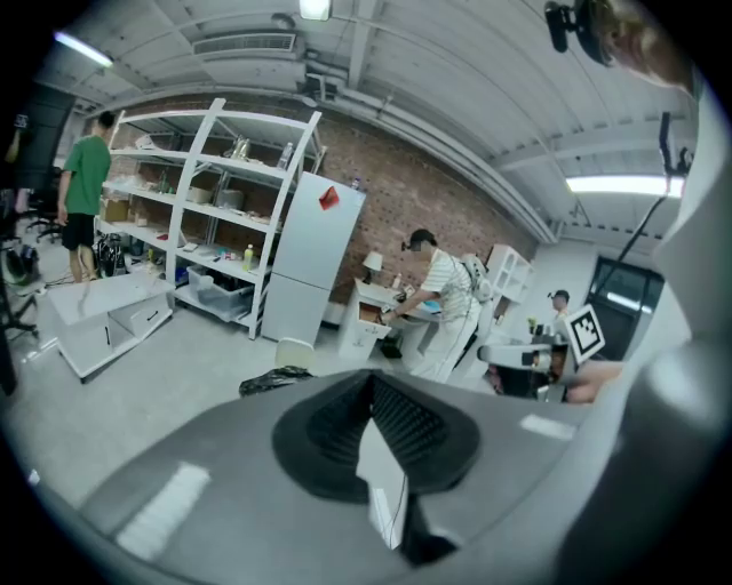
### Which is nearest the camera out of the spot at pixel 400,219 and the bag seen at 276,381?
I'd say the bag seen at 276,381.

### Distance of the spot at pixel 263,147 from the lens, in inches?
About 57.2 inches.

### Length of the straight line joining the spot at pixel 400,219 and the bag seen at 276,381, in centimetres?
Somewhere around 199.3 centimetres.

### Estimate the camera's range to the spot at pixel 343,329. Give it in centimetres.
It's about 183.7 centimetres away.

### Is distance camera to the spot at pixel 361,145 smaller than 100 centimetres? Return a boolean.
False

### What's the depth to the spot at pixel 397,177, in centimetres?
It's roughly 184.0 centimetres from the lens.

